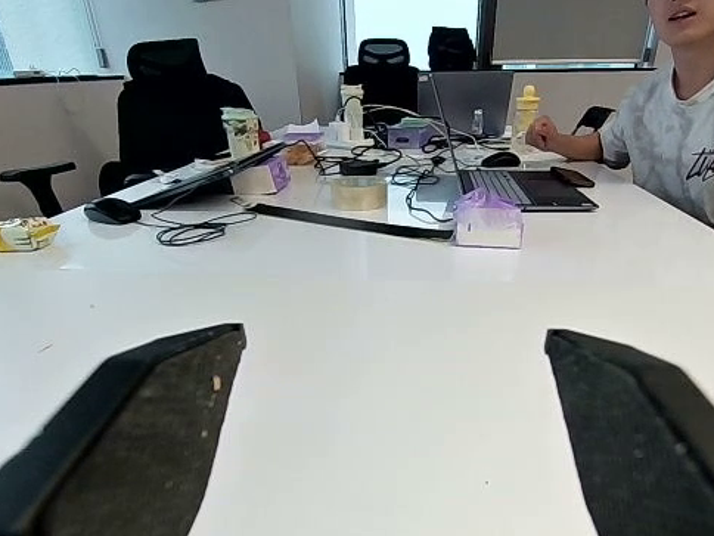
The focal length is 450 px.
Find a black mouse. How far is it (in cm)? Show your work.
Pixel: (111, 210)
Endpoints: (84, 211), (139, 211)
Size in the image = 139 - 84 = 55 px
True size ≈ 9.0 cm
Distance from the camera = focal length * true size / size in the image = 450 * 9.0 / 55 = 73.6 cm
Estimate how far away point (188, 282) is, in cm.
54.9
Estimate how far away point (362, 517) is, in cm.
26.2
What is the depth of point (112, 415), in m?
0.061
